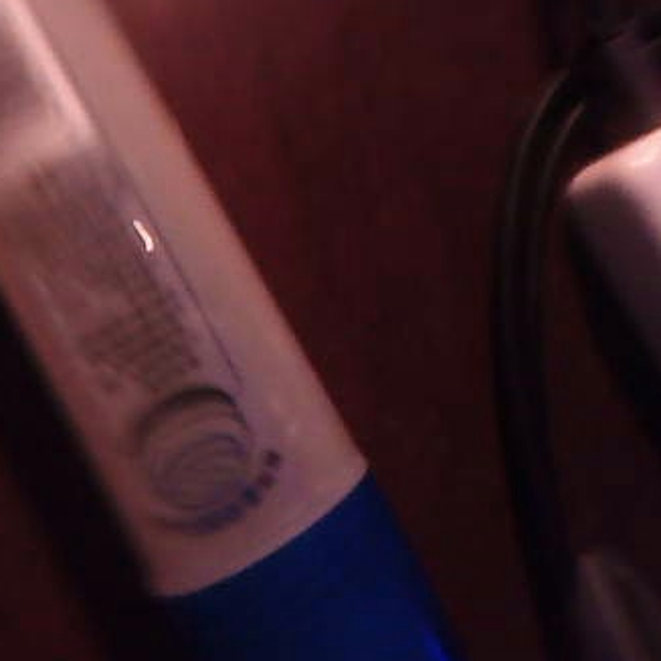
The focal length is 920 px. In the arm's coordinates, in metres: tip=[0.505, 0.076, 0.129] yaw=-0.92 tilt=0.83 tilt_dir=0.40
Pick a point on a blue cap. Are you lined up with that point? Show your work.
Blue cap: at (312, 597)
Spot straight below the gripper: (189, 529)
Gap right in the picture ≈ 0.018 m
Gap up in the picture ≈ -0.010 m
Picture right, in the arm's axes = (cos(yaw), sin(yaw)) = (cos(-0.92), sin(-0.92)) = (0.606, -0.796)
Picture up, in the arm's axes = (-sin(yaw), cos(yaw)) = (0.796, 0.606)
Move = gap right × picture right + gap up × picture up = 0.018 × (0.606, -0.796) + (-0.010) × (0.796, 0.606) = (0.003, -0.020) m
Goal = tip + move = (0.505, 0.076) + (0.003, -0.020) = (0.508, 0.056) m
Length of the move = √(0.003² + (-0.020)²) = 0.02022 m
Lined up (within 0.02 m)? 0.02022 ≥ 0.02, so no
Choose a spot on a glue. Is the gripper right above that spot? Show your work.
Glue: at (91, 273)
Spot straight below the gripper: (189, 529)
Gap right in the picture ≈ -0.017 m
Gap up in the picture ≈ 0.036 m
Picture right, in the arm's axes = (cos(yaw), sin(yaw)) = (cos(-0.92), sin(-0.92)) = (0.606, -0.796)
Picture up, in the arm's axes = (-sin(yaw), cos(yaw)) = (0.796, 0.606)
Move = gap right × picture right + gap up × picture up = -0.017 × (0.606, -0.796) + 0.036 × (0.796, 0.606) = (0.018, 0.035) m
Goal = tip + move = (0.505, 0.076) + (0.018, 0.035) = (0.523, 0.111) m
Length of the move = √(0.018² + 0.035²) = 0.039 m
Lined up (within 0.02 m)? 0.039 ≥ 0.02, so no
